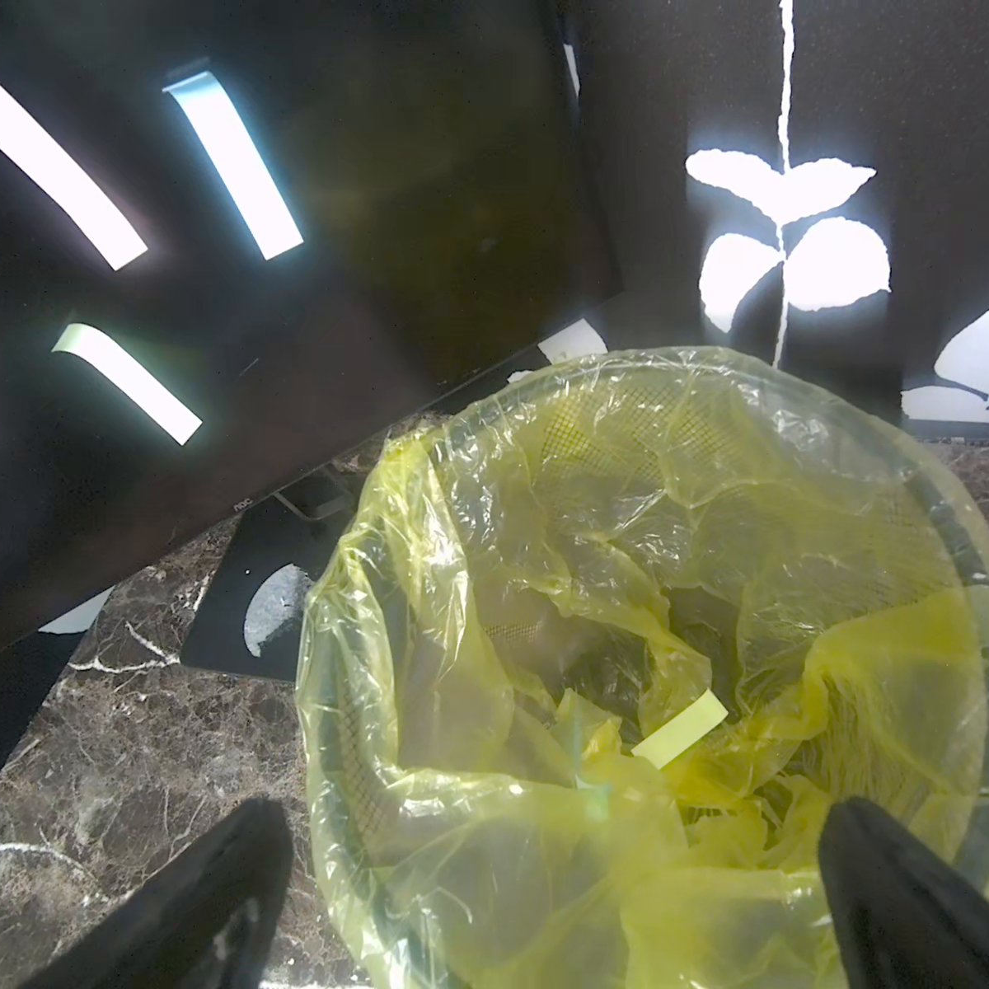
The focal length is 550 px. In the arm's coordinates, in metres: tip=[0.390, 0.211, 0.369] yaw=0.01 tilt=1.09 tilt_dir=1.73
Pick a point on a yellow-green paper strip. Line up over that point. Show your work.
Yellow-green paper strip: pixel (690, 726)
Where the gripper would land: (642, 874)
Error right in the picture ≈ 0.016 m
Error up in the picture ≈ 0.091 m
Picture right, in the arm's axes = (cos(yaw), sin(yaw)) = (cos(0.01), sin(0.01)) = (1.000, 0.010)
Picture up, in the arm's axes = (-sin(yaw), cos(yaw)) = (-0.010, 1.000)
Move = error right * picture right + error up * picture up = 0.016 * (1.000, 0.010) + 0.091 * (-0.010, 1.000) = (0.015, 0.091) m
Target = tip + move = (0.390, 0.211) + (0.015, 0.091) = (0.405, 0.302) m
Length of the move = sqrt(0.015^2 + 0.091^2) = 0.092 m
Lined up before moving (within 0.02 m)? 0.092 >= 0.02, so no
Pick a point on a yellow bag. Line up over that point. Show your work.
Yellow bag: pixel (663, 530)
Where the gripper would land: (642, 874)
Error right in the picture ≈ 0.018 m
Error up in the picture ≈ 0.170 m
Picture right, in the arm's axes = (cos(yaw), sin(yaw)) = (cos(0.01), sin(0.01)) = (1.000, 0.010)
Picture up, in the arm's axes = (-sin(yaw), cos(yaw)) = (-0.010, 1.000)
Move = error right * picture right + error up * picture up = 0.018 * (1.000, 0.010) + 0.170 * (-0.010, 1.000) = (0.016, 0.170) m
Target = tip + move = (0.390, 0.211) + (0.016, 0.170) = (0.406, 0.381) m
Length of the move = sqrt(0.016^2 + 0.170^2) = 0.171 m
Lined up before moving (within 0.02 m)? 0.171 >= 0.02, so no
